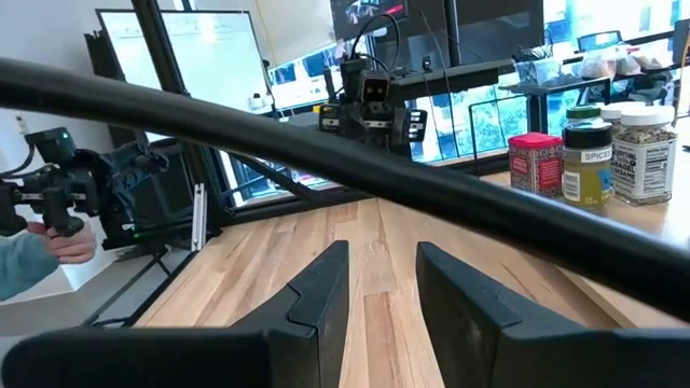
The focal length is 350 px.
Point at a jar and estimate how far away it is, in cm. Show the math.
Location: (645, 140)
Opposite edges: (640, 204), (648, 107)
Span in the image = sqrt((648 - 640)^2 + (204 - 107)^2) = 97 px
True span: about 11.0 cm
Depth = focal length * true span / span in the image = 350 * 11.0 / 97 = 39.7 cm
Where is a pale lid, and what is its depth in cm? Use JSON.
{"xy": [638, 116], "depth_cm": 38.2}
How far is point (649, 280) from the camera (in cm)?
4.2
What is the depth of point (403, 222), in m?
0.602
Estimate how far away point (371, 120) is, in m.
0.575
